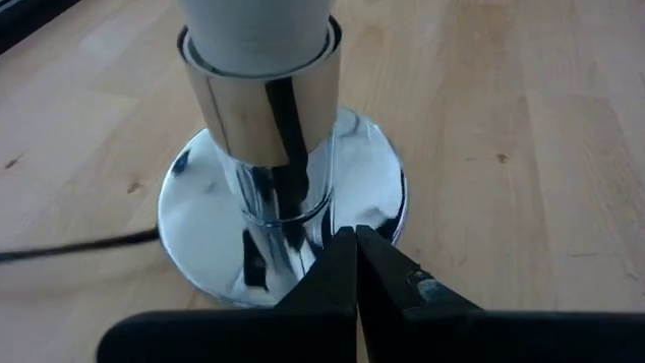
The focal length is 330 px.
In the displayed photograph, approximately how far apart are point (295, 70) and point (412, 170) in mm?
114

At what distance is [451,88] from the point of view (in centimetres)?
21.1

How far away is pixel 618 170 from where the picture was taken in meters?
0.17

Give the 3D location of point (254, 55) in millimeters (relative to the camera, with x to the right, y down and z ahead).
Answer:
(-15, -28, 72)

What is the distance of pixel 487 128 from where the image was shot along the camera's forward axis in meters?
0.19

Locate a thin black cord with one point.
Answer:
[67, 248]

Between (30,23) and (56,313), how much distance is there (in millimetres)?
252

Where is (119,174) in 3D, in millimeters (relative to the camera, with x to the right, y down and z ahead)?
(-116, -4, 187)

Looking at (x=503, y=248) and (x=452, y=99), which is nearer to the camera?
(x=503, y=248)

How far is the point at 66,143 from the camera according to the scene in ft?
0.67

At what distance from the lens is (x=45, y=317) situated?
0.467 ft

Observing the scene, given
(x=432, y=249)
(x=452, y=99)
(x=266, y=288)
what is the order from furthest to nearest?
(x=452, y=99) > (x=432, y=249) > (x=266, y=288)

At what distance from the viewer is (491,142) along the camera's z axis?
0.18m

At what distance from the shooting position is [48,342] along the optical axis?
0.448ft

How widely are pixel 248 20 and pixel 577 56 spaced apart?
253mm

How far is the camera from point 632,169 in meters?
0.17

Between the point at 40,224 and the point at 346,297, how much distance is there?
186 mm

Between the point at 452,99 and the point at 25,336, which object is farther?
the point at 452,99
